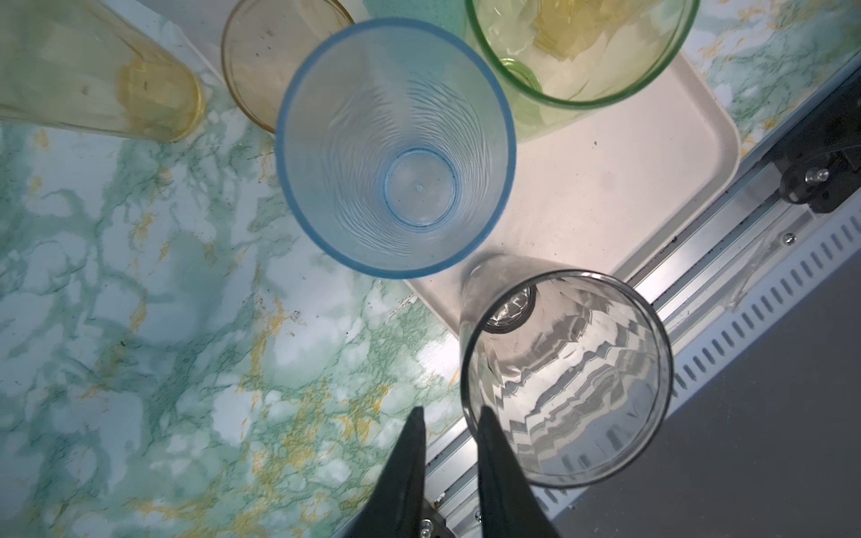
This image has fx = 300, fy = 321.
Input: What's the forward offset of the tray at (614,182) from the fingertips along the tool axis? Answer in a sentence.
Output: That'd be 7.2 inches.
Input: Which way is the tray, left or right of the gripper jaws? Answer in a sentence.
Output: That's right.
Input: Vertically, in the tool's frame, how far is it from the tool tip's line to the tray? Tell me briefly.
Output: Looks like 0.9 inches up.
